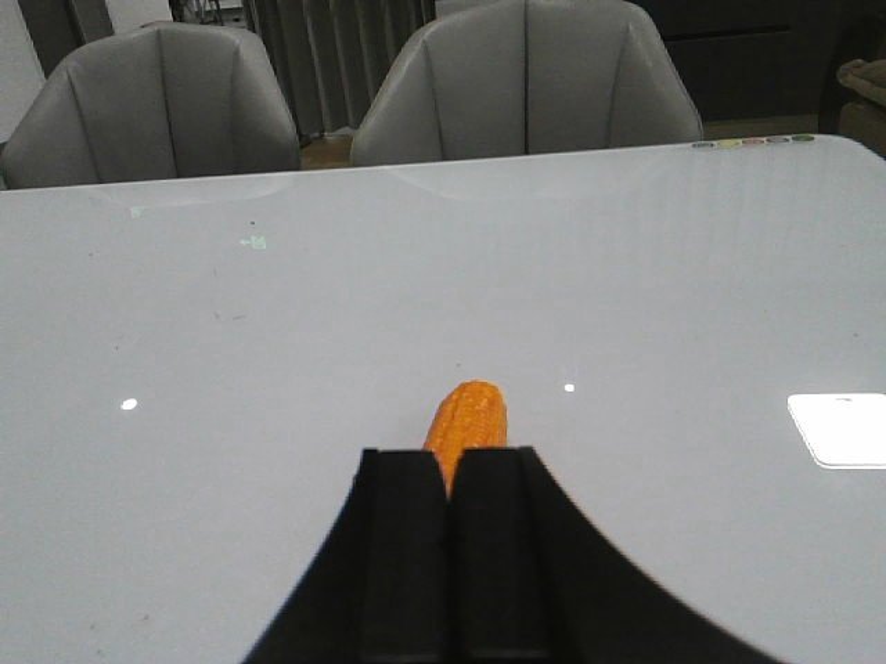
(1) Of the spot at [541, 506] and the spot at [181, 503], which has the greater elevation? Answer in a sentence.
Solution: The one that's higher is the spot at [541, 506].
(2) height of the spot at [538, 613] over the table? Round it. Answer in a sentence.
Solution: The spot at [538, 613] is 18 centimetres above the table.
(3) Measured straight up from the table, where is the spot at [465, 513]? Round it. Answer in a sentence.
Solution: The spot at [465, 513] is 18 centimetres above the table.
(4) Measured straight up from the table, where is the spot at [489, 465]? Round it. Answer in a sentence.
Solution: The spot at [489, 465] is 18 centimetres above the table.
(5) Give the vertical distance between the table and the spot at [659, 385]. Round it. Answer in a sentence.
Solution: Measured up from the table, the spot at [659, 385] is at 0 centimetres.
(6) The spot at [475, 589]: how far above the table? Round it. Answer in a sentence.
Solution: Relative to the table, the height of the spot at [475, 589] is 18 centimetres.
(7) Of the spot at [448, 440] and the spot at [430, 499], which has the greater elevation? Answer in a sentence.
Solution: The one that's higher is the spot at [430, 499].
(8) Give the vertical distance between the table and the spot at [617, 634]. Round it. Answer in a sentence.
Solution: The spot at [617, 634] is 19 centimetres above the table.
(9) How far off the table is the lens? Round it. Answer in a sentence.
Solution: The lens's height over the table is 25 centimetres.
